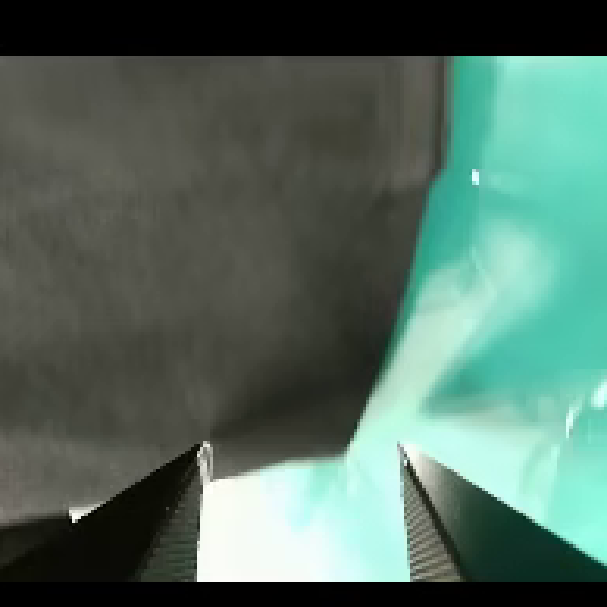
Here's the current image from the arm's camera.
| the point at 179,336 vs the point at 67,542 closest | point at 67,542 |
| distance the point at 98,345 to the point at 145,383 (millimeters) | 17 |
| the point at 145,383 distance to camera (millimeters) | 202 |
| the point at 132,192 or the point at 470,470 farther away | point at 470,470 |
